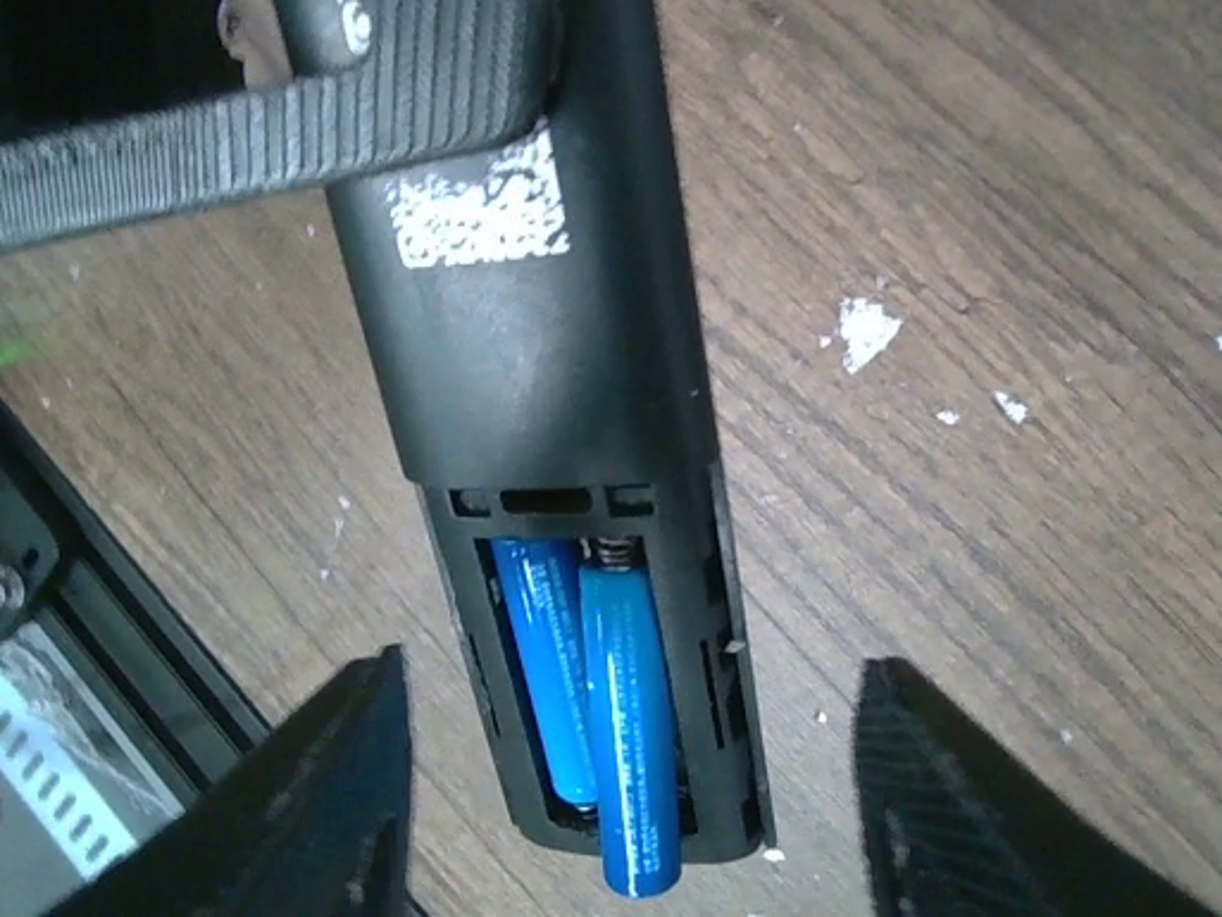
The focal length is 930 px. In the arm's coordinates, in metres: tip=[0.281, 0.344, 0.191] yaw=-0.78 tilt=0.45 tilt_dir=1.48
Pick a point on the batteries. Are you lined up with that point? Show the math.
Batteries: pixel (630, 772)
Going straight down, the gripper lands at: (713, 651)
Gap right in the picture ≈ -0.009 m
Gap up in the picture ≈ -0.016 m
Picture right, in the arm's axes = (cos(yaw), sin(yaw)) = (cos(-0.78), sin(-0.78)) = (0.711, -0.703)
Picture up, in the arm's axes = (-sin(yaw), cos(yaw)) = (0.703, 0.711)
Move = gap right × picture right + gap up × picture up = -0.009 × (0.711, -0.703) + (-0.016) × (0.703, 0.711) = (-0.018, -0.005) m
Target = tip + move = (0.281, 0.344) + (-0.018, -0.005) = (0.263, 0.339) m
Distance to move = √((-0.018)² + (-0.005)²) = 0.019 m
Lined up (within 0.02 m)? 0.019 < 0.02, so yes
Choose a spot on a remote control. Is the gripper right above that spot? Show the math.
Remote control: pixel (530, 284)
Going straight down, the gripper lands at: (713, 651)
Gap right in the picture ≈ -0.014 m
Gap up in the picture ≈ 0.044 m
Picture right, in the arm's axes = (cos(yaw), sin(yaw)) = (cos(-0.78), sin(-0.78)) = (0.711, -0.703)
Picture up, in the arm's axes = (-sin(yaw), cos(yaw)) = (0.703, 0.711)
Move = gap right × picture right + gap up × picture up = -0.014 × (0.711, -0.703) + 0.044 × (0.703, 0.711) = (0.021, 0.041) m
Target = tip + move = (0.281, 0.344) + (0.021, 0.041) = (0.302, 0.385) m
Distance to move = √(0.021² + 0.041²) = 0.046 m
Lined up (within 0.02 m)? 0.046 ≥ 0.02, so no
